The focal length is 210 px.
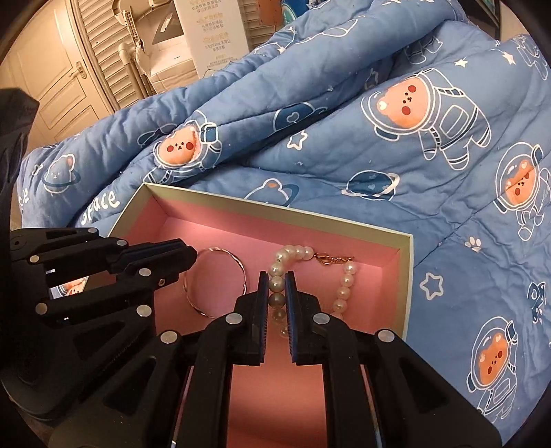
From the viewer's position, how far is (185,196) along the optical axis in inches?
5.70

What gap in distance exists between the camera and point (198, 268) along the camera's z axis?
158 mm

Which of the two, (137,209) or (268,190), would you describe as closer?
(137,209)

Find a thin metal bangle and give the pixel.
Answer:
[238,262]

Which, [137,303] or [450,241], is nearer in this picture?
[137,303]

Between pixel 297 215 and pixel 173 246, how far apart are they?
84 millimetres

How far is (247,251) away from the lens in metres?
0.16

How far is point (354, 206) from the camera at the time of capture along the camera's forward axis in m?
0.17

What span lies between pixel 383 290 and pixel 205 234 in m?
0.15

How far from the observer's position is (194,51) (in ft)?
0.97

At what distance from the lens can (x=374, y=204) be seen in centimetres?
17.0

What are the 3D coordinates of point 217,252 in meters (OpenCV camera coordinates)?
(-0.046, 0.024, 0.164)

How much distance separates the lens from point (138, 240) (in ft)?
0.51

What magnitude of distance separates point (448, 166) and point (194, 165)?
22.7 cm

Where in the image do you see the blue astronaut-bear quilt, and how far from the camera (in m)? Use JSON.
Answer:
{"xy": [395, 144], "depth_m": 0.141}

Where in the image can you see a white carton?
(210, 30)

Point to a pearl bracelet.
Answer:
[343,283]

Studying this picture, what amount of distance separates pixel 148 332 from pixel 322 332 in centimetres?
6.7

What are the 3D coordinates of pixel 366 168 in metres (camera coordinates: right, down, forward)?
(0.079, -0.047, 0.169)

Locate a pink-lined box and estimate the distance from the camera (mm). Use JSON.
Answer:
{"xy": [276, 210], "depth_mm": 125}

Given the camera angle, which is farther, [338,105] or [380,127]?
[338,105]

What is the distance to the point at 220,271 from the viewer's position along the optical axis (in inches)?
6.09
